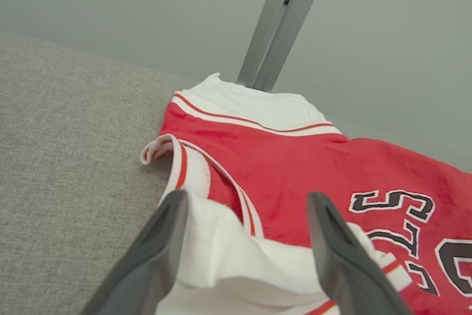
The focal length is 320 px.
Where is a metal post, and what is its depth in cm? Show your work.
Position in the image: (283, 16)
Endpoints: (263, 8), (301, 26)
Span in pixels = √((301 − 263)² + (26 − 8)²) = 42 px
Physical span ≈ 7.6 cm
Distance = focal length × physical span ÷ span in pixels = 320 × 7.6 ÷ 42 = 57.9 cm
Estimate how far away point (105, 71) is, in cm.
26.9
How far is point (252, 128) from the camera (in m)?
0.260
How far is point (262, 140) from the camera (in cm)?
25.2
